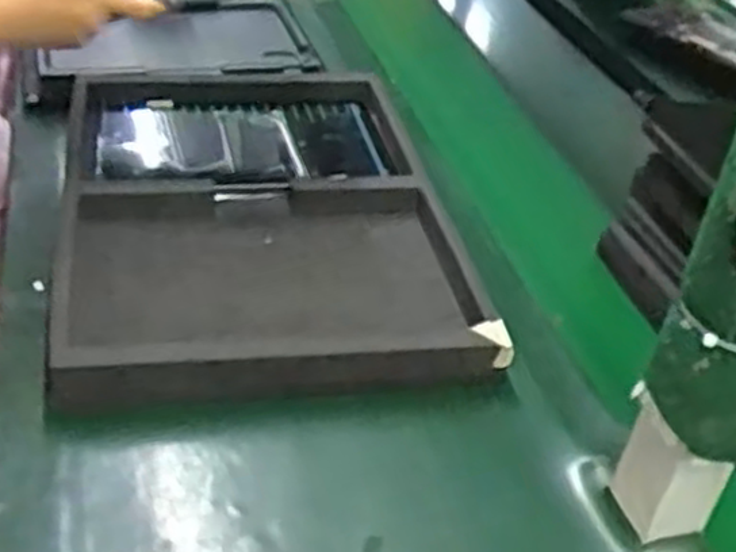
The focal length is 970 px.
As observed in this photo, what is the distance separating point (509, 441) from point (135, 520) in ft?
0.760

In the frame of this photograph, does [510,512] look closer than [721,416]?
No

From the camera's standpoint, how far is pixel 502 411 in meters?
0.627

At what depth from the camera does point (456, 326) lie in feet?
2.164

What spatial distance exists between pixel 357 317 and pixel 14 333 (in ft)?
0.756

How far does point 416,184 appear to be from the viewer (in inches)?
31.53

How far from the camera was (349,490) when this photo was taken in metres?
0.563

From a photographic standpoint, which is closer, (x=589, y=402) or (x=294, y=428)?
(x=294, y=428)

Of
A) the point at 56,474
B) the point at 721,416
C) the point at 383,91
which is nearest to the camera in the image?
the point at 721,416

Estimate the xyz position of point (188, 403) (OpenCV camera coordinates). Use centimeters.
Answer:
(-11.1, 7.9, 59.6)

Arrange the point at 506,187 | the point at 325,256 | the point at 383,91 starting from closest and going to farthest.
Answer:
the point at 325,256 < the point at 383,91 < the point at 506,187

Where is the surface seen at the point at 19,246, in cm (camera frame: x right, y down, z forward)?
(-26.8, -2.2, 73.6)

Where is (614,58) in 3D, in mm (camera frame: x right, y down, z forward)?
(354, -311, 1393)

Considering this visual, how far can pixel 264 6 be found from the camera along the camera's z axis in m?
1.068

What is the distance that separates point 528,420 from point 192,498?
8.61 inches

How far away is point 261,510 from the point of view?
0.545m

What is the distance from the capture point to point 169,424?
1.937 feet

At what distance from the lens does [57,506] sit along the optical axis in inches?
20.93

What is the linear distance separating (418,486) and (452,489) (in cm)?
2.0

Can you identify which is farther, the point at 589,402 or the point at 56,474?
the point at 589,402

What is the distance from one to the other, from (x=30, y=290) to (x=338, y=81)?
0.392 meters

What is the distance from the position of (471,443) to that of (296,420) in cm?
11.0

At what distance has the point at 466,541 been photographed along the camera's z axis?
0.543 metres
